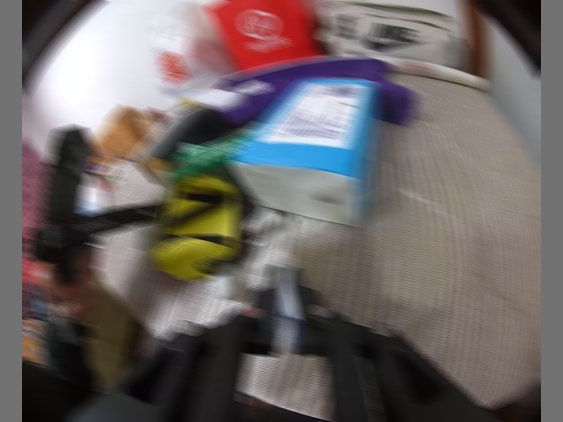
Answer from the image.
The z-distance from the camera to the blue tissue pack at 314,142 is 4.7 inches.
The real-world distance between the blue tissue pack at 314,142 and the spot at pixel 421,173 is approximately 4.6 inches.
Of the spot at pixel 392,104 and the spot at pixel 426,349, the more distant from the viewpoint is the spot at pixel 392,104.
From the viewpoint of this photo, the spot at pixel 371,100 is 5.8 inches away.
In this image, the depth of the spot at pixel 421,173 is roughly 6.1 inches.
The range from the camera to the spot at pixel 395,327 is 4.0 inches.
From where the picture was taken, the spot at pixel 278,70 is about 13.8 inches away.
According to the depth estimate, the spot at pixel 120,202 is 12.3 inches from the camera.
